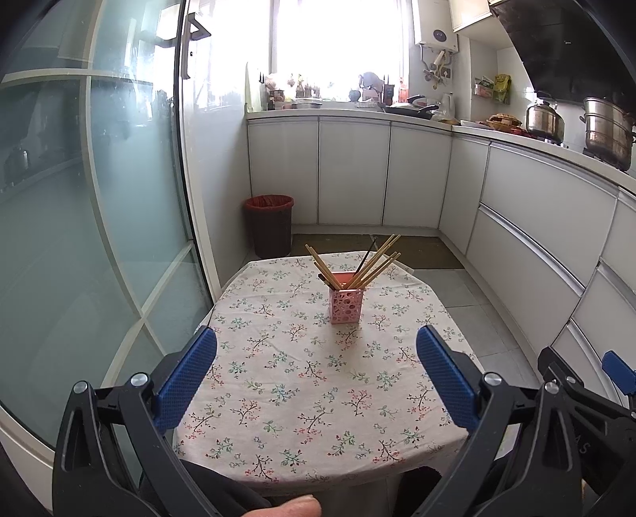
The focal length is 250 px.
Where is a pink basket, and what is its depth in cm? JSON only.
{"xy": [345, 304], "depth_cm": 54.0}
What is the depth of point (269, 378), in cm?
43.4
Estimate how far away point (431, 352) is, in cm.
9.6
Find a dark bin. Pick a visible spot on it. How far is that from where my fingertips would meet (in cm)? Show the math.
Where the fingertips would meet: at (317, 324), depth: about 13.1 cm
Dark bin: at (268, 214), depth: about 116.9 cm
Forward = object depth - fingertip depth = 116.9 - 13.1 = 103.8 cm
Right of the fingertips: about -24.2 cm
Down from the fingertips: about -26.0 cm
Total distance = sqrt(forward^2 + right^2 + down^2) = sqrt(103.8^2 + (-24.2)^2 + (-26.0)^2) = 109.7 cm
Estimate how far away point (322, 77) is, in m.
1.531
